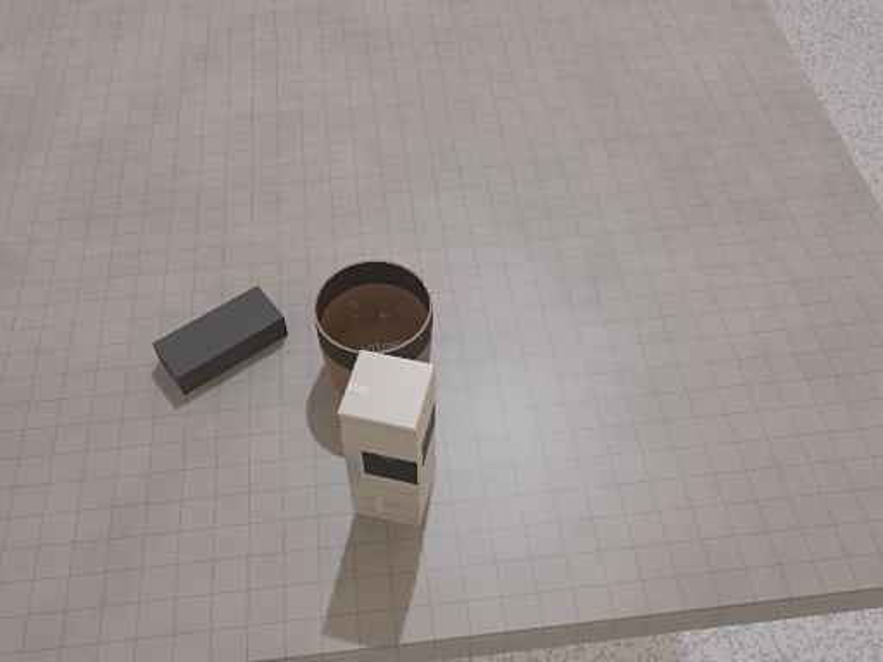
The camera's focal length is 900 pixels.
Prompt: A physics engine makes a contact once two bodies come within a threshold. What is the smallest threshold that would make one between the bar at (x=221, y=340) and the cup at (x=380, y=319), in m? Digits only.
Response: 0.03

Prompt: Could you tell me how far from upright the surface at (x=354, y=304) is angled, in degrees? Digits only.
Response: 3

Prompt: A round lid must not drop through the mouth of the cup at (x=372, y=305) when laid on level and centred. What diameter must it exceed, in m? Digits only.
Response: 0.06

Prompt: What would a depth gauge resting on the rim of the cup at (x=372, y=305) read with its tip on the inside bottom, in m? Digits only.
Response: 0.05

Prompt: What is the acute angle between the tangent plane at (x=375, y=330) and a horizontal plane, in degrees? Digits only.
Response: 0

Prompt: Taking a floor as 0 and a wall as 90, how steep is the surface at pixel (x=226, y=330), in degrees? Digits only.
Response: 0

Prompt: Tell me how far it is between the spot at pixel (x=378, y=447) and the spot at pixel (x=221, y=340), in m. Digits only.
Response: 0.15

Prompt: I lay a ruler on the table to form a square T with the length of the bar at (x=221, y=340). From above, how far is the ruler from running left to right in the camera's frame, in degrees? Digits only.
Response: 52

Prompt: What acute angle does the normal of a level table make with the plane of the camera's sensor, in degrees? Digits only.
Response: 54

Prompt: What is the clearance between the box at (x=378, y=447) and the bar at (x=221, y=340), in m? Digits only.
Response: 0.09

